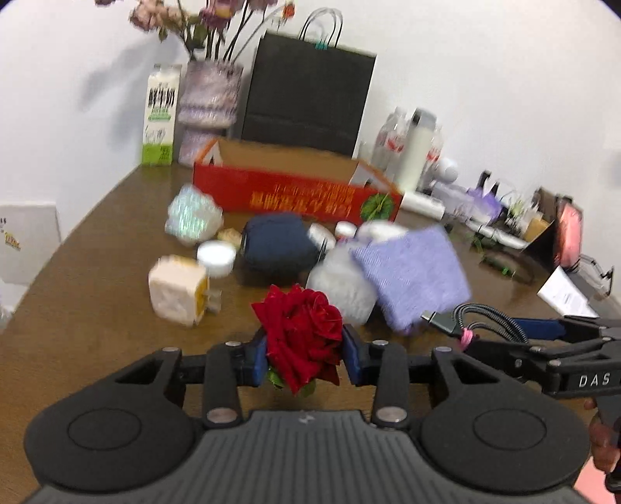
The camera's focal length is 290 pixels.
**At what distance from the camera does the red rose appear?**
136 millimeters

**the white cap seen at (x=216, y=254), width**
39 millimeters

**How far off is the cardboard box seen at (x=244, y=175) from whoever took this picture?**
391 millimeters

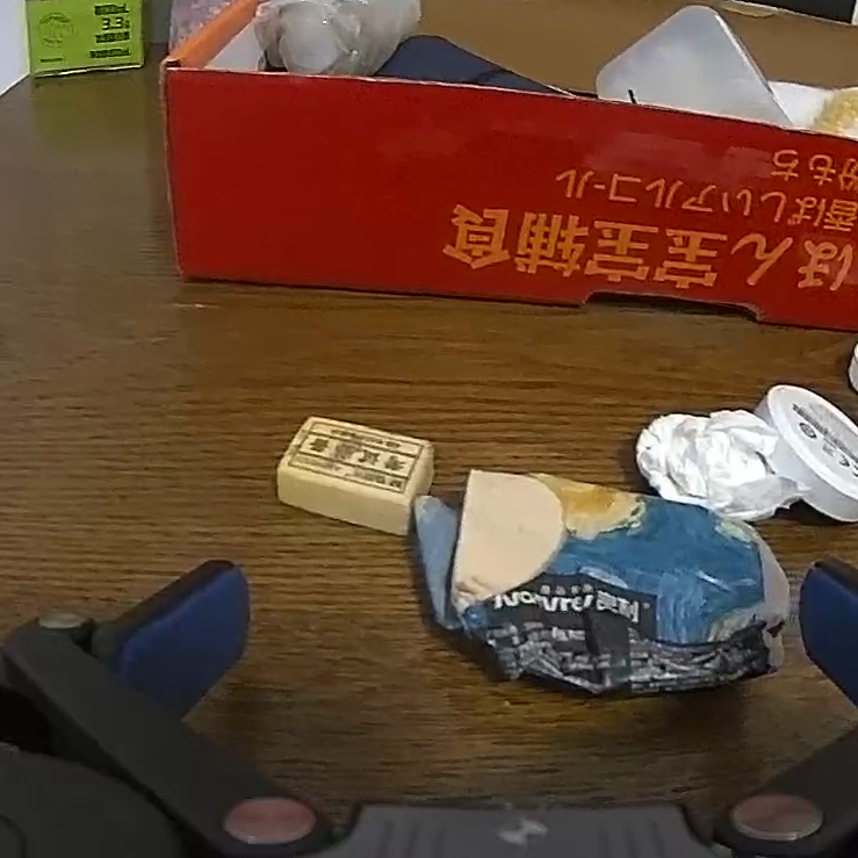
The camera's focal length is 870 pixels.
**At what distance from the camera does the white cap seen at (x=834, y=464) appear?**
199 millimeters

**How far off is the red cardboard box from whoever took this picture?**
250 millimeters

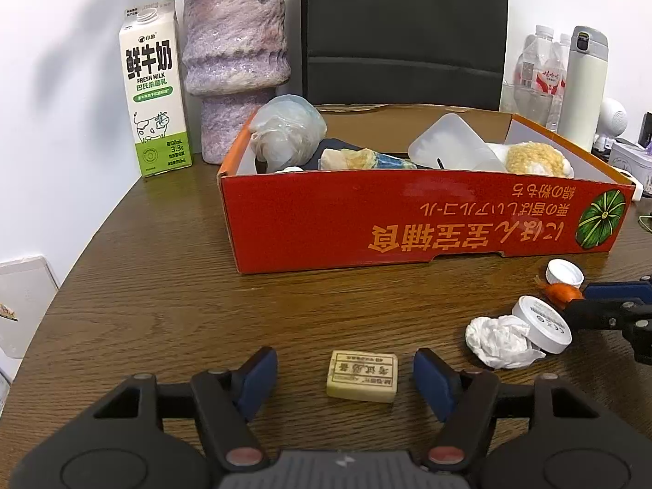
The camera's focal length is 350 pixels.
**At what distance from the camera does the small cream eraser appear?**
151 millimeters

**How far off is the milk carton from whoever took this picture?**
287 millimeters

